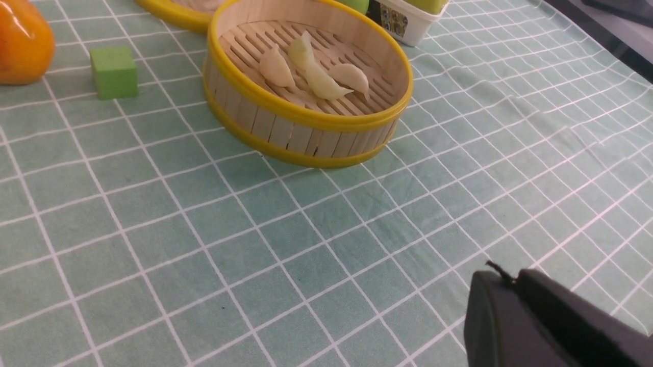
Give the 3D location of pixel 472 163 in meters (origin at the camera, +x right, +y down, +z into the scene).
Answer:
(0.176, -0.032, 0.570)

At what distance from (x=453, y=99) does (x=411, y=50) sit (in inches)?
4.60

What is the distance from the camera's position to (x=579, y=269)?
50.1 cm

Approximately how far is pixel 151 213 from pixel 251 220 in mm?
82

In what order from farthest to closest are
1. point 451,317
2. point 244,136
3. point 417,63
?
point 417,63, point 244,136, point 451,317

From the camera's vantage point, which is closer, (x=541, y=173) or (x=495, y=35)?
(x=541, y=173)

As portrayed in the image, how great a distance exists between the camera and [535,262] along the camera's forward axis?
488 mm

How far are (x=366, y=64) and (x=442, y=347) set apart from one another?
0.336 m

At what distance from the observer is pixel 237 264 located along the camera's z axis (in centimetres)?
37.3

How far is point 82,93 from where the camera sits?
438 millimetres

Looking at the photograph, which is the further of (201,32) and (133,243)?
(201,32)

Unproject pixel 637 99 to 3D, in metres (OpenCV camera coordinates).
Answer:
(0.575, -0.169, 0.863)

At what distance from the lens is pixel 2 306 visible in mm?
299

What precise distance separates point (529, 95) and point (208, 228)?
578 mm

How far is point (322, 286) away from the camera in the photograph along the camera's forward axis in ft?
1.264

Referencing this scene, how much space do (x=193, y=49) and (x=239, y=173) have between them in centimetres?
19.2

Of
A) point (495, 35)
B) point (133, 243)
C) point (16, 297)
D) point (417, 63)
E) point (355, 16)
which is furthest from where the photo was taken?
point (495, 35)

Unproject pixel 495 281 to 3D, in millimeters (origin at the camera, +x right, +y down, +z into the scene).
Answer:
(38, 21, 107)

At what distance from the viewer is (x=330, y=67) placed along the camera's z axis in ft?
1.800

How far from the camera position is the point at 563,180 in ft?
1.993

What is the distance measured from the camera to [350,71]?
50.5 cm

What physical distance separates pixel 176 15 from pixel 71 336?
0.381 meters

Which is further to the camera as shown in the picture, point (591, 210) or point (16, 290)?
point (591, 210)
